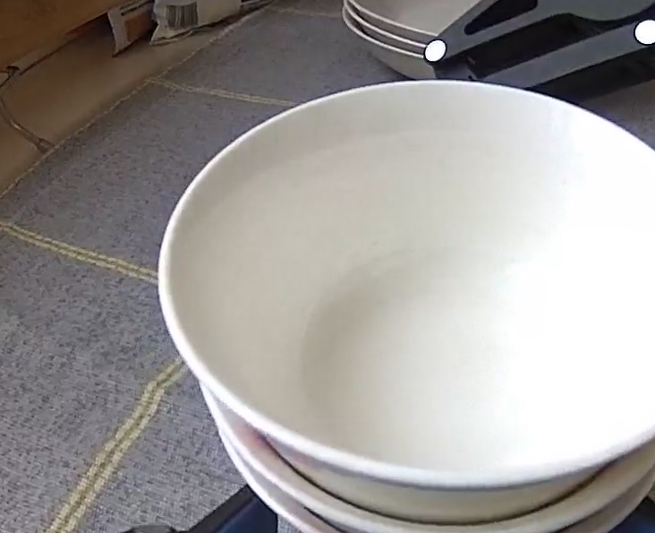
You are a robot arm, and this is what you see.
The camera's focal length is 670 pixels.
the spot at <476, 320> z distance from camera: 15 centimeters
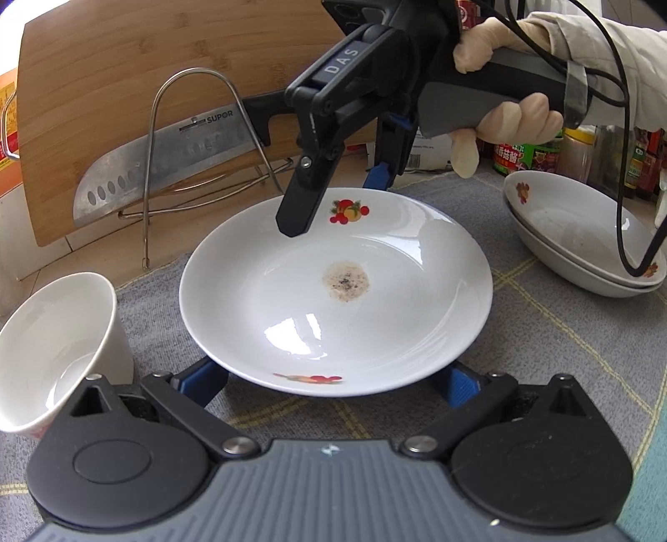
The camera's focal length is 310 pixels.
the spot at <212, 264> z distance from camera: 17 centimeters
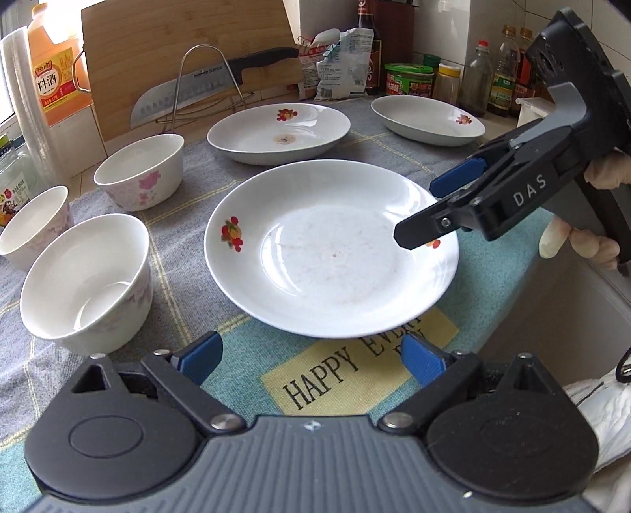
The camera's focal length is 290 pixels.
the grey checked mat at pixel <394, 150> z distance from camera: 35 centimeters
